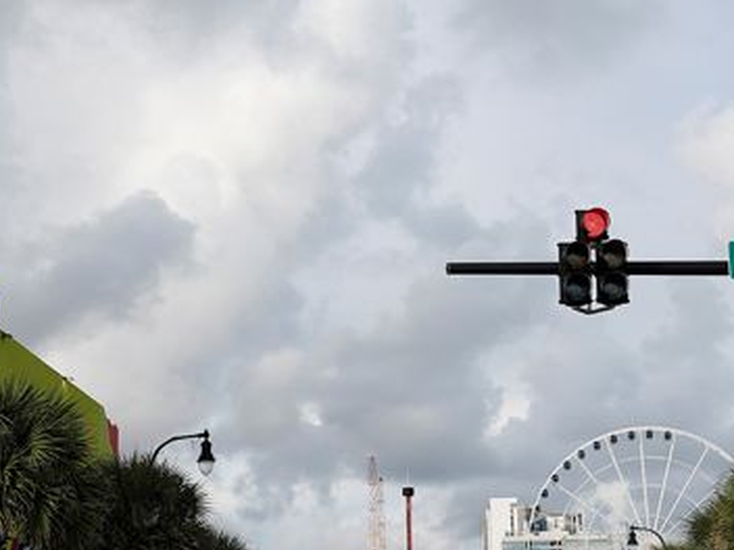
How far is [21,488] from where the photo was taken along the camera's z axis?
89.8ft

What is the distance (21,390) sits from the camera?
96.9 feet

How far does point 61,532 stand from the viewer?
29.1 meters

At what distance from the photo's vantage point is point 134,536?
37153 mm

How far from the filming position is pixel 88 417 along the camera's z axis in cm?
5965

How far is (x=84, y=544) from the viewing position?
111ft

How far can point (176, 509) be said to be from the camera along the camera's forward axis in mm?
38245
